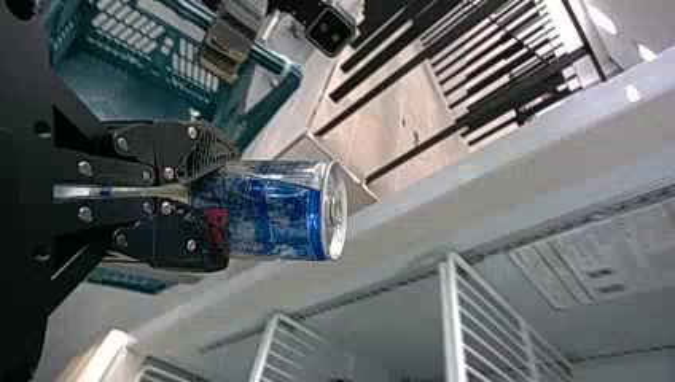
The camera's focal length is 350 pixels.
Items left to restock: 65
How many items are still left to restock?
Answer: There are 65 items left to restock.
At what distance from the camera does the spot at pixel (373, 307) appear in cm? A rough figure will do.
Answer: 46
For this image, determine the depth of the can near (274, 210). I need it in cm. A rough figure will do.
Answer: 19
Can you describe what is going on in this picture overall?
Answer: A black gripper is holding a blue and silver drink can above a white, open-topped unit with white wire dividers inside. Behind it are a teal plastic basket, a tiled floor and some dark metal bars.
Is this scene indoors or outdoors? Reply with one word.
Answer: Indoors
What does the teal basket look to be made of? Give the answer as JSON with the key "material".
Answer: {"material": "plastic"}
